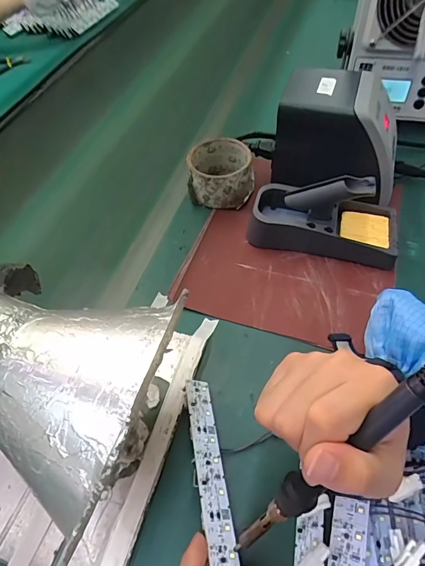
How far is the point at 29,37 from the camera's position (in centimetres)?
101.3

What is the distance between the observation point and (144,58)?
1.37 metres

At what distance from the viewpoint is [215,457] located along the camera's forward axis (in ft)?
1.03

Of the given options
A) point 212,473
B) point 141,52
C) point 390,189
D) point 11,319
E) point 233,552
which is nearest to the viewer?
point 11,319

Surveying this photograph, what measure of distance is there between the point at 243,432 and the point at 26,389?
7.69 inches

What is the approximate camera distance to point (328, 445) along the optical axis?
190 millimetres

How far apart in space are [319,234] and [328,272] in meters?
0.05

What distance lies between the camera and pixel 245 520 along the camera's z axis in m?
0.30

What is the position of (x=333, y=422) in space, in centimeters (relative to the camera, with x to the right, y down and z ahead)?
(6.0, 6.9, 19.1)

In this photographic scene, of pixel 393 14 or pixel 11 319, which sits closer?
pixel 11 319

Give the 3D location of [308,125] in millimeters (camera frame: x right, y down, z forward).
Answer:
(112, -184, 450)

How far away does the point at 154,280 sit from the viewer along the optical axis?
0.44 meters

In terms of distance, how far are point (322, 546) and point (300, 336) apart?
0.597 ft

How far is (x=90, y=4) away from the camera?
3.477ft

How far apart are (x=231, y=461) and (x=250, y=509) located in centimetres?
3.7

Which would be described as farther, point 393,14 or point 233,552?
point 393,14

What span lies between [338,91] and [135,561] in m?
0.50

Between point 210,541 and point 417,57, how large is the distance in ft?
1.96

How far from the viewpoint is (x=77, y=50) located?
3.137 ft

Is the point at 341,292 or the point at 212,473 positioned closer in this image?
the point at 212,473

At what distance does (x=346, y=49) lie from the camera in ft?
1.84

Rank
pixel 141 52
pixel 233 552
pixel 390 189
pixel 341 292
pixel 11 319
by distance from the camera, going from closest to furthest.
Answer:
1. pixel 11 319
2. pixel 233 552
3. pixel 341 292
4. pixel 390 189
5. pixel 141 52

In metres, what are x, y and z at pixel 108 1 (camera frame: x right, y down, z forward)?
(-0.292, -0.787, 1.077)
